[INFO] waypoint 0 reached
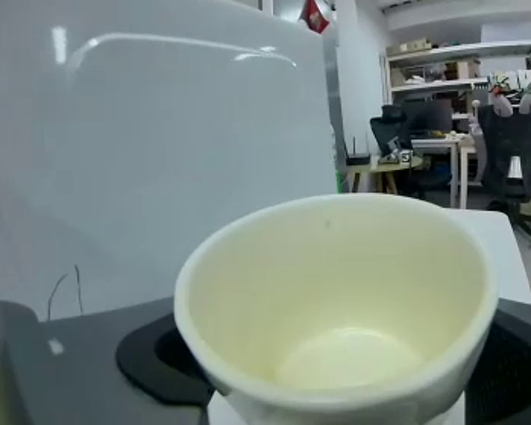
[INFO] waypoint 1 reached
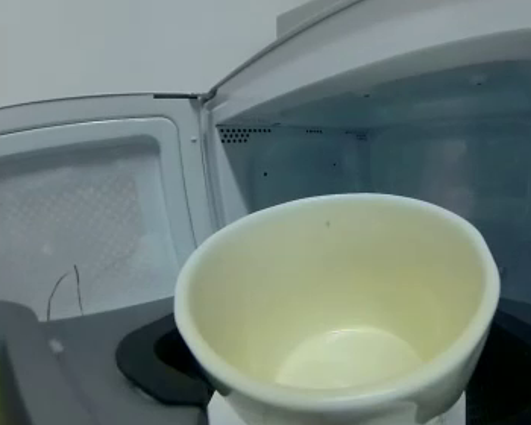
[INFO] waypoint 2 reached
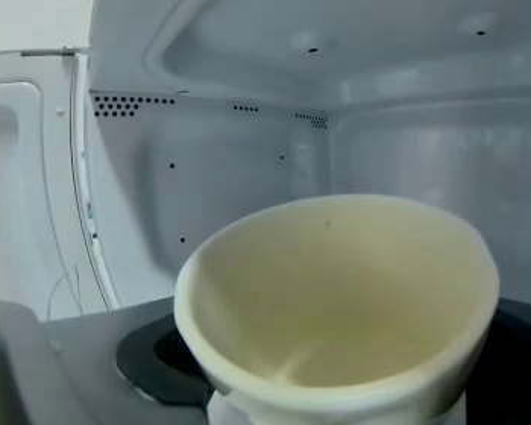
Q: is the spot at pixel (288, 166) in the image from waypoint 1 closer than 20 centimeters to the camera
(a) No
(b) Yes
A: (a) No
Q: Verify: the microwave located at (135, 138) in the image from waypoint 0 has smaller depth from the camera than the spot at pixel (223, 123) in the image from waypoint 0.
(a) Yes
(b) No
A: (a) Yes
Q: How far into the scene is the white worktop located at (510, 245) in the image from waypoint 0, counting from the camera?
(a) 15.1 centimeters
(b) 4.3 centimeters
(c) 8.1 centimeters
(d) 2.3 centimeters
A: (a) 15.1 centimeters
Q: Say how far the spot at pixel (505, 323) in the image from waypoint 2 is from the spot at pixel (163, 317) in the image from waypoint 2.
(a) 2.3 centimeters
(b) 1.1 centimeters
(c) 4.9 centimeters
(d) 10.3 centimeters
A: (d) 10.3 centimeters
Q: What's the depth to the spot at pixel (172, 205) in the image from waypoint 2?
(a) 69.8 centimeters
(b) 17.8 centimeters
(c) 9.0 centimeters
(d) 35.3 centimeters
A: (b) 17.8 centimeters
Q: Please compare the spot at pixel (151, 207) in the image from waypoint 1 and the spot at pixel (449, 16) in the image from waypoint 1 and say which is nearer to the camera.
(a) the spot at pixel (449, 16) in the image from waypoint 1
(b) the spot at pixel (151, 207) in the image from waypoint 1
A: (a) the spot at pixel (449, 16) in the image from waypoint 1
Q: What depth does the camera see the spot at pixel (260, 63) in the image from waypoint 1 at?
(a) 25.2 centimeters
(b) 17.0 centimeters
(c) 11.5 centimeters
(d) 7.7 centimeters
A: (c) 11.5 centimeters
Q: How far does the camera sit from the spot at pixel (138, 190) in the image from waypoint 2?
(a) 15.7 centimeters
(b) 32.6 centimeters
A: (a) 15.7 centimeters
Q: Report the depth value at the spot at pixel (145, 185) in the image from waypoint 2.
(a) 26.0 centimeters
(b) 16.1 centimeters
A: (b) 16.1 centimeters
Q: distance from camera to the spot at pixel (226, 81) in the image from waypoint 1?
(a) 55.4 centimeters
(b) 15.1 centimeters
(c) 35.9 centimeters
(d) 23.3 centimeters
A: (b) 15.1 centimeters
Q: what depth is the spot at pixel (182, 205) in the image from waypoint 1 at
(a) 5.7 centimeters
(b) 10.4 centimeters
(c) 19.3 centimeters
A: (c) 19.3 centimeters
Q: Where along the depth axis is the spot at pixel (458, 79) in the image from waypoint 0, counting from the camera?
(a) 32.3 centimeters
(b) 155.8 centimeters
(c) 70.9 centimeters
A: (b) 155.8 centimeters
